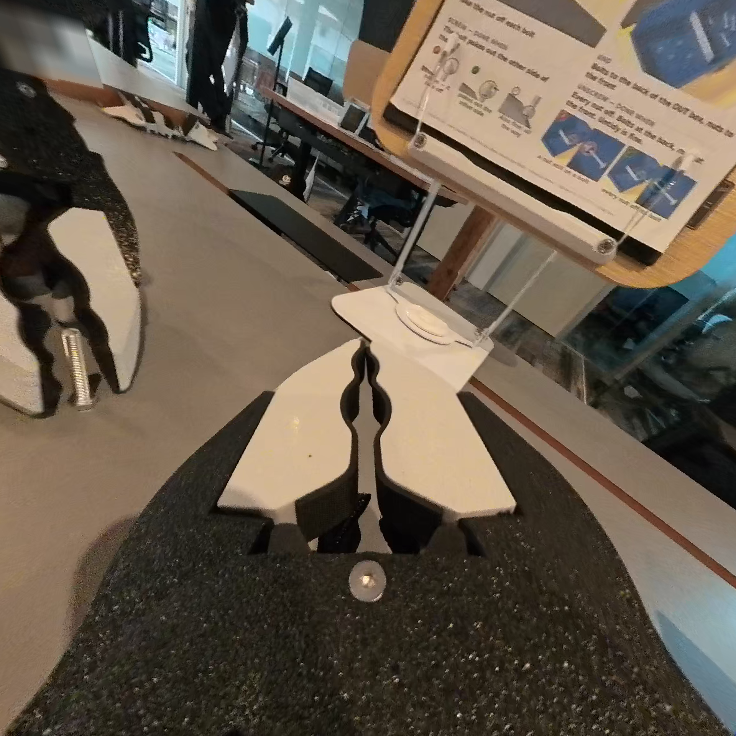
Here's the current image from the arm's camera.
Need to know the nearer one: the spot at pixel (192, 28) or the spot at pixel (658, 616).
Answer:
The spot at pixel (658, 616)
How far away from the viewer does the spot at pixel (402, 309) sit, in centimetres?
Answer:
39.1 cm
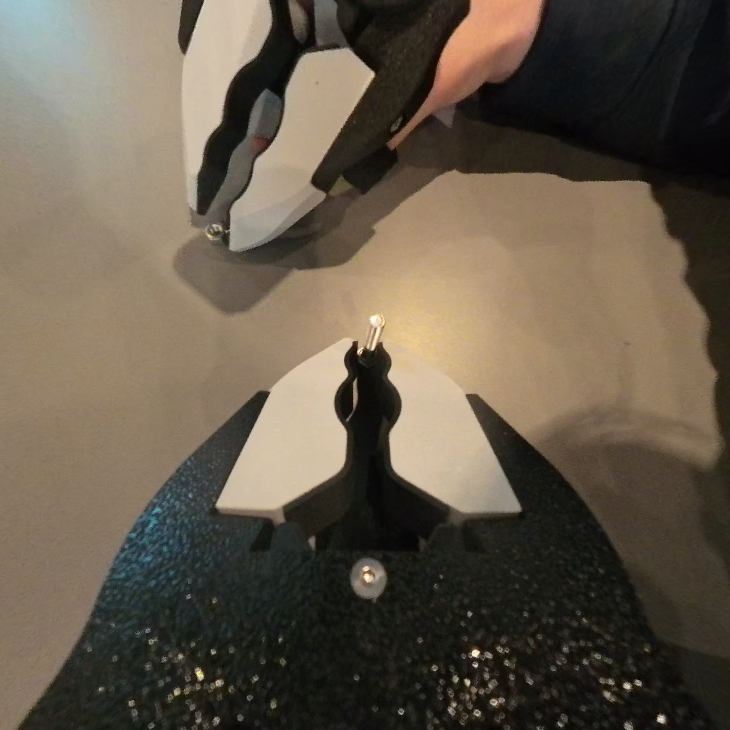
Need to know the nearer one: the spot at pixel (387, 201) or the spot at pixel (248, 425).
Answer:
The spot at pixel (248, 425)
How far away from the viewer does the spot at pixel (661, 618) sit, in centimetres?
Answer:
12.8 cm
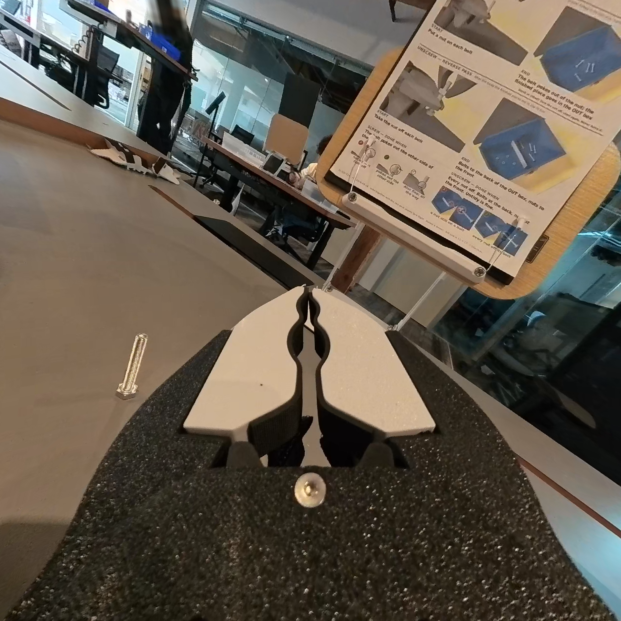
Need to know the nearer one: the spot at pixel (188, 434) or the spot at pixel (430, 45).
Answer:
The spot at pixel (188, 434)
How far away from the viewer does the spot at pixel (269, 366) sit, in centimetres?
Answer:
8.0 cm
